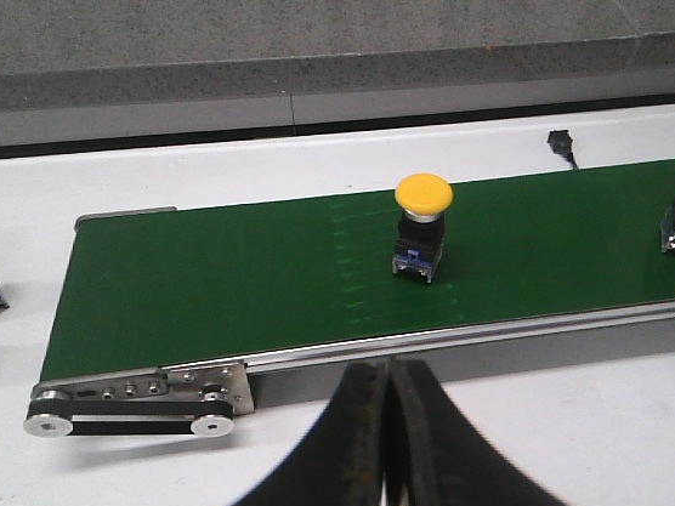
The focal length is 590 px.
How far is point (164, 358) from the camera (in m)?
0.388
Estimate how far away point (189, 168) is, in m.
0.622
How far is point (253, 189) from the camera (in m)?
0.603
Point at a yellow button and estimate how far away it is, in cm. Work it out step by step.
Location: (421, 193)
Edges: (395, 194), (452, 194)
Span in the image = 452 - 395 = 57 px
Physical span ≈ 3.7 cm
Distance = focal length * physical span / span in the image = 590 * 3.7 / 57 = 38.3 cm
